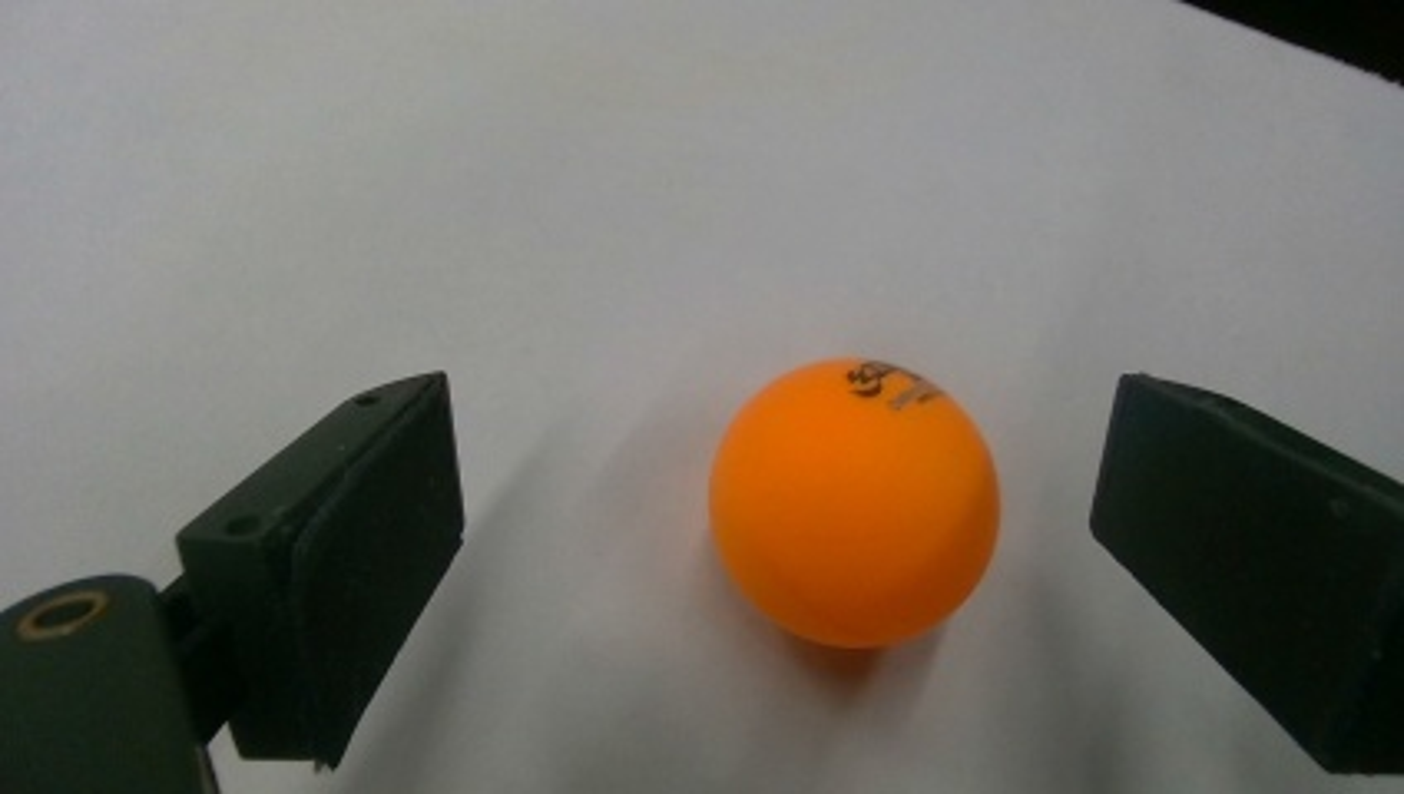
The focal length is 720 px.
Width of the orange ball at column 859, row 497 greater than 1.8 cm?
Yes
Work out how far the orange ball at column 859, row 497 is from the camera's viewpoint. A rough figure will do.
9 cm
